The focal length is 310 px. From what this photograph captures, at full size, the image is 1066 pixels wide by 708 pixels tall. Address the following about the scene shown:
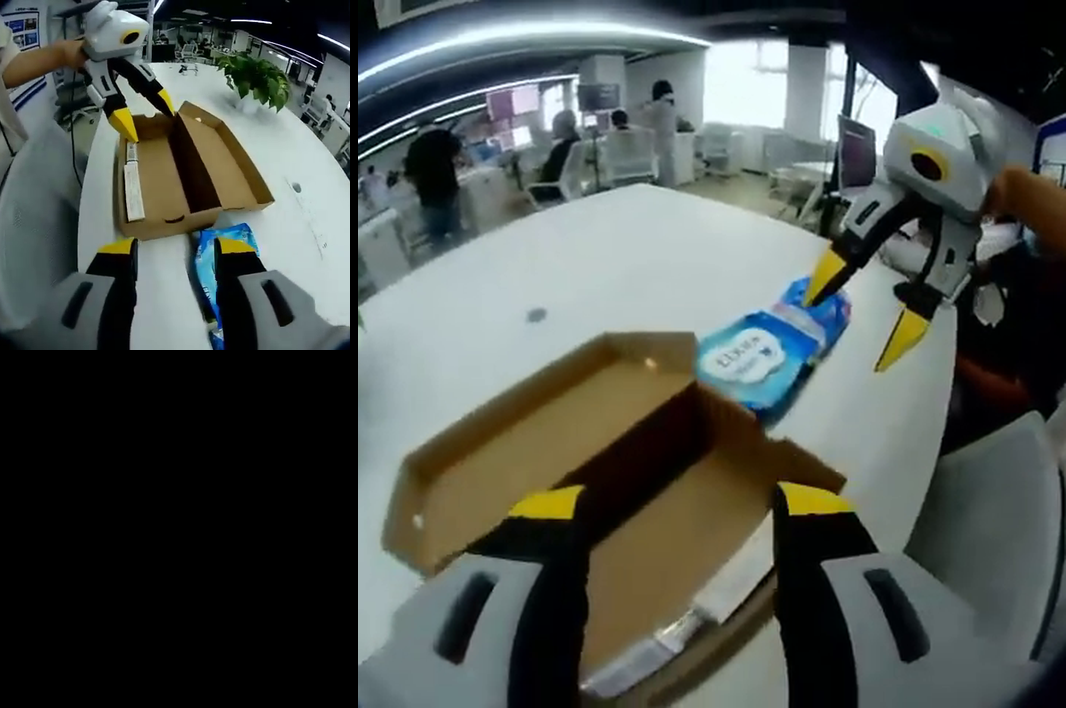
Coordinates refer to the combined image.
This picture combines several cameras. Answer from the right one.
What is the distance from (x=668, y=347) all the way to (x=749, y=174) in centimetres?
526.3

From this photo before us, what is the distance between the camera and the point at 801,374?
40.3cm

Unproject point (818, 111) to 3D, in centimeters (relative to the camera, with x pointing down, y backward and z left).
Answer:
(-367.2, -349.6, -175.0)

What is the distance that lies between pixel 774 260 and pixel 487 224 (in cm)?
287.9

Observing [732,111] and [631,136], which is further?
[732,111]

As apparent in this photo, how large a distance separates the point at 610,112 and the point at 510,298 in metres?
3.70

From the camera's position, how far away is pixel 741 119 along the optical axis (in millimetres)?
4130

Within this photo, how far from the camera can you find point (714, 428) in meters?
0.29

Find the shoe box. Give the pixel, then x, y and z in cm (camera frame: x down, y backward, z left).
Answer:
(597, 457), at (7.7, -21.0, 8.3)

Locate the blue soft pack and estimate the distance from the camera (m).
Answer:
(767,354), 0.371 m

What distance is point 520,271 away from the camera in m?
0.56

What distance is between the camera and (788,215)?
121.43 inches

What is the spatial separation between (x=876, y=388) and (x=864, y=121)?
476.9cm

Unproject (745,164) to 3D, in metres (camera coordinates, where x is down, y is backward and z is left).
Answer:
(-3.154, -4.517, -0.623)

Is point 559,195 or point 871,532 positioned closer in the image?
point 871,532

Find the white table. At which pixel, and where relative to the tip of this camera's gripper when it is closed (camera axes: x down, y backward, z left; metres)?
[540,265], offset (-0.239, -0.454, 0.351)

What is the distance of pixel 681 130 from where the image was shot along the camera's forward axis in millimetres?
3642

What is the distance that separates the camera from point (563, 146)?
1.81 meters

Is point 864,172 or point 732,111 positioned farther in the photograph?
point 732,111

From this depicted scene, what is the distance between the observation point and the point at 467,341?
0.40m
